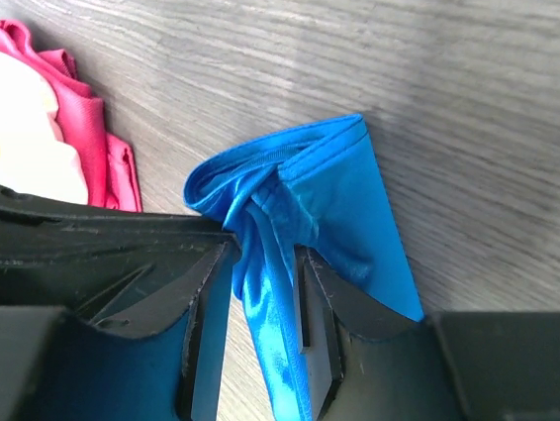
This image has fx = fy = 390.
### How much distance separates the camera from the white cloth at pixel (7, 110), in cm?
approximately 28.8 centimetres

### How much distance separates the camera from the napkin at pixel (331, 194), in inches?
approximately 5.0 inches

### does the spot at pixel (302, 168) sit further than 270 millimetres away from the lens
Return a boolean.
false

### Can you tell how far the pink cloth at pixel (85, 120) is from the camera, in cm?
approximately 25.1 centimetres

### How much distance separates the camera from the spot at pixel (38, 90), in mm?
approximately 256 millimetres

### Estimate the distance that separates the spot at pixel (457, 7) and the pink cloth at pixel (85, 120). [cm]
approximately 23.0 centimetres

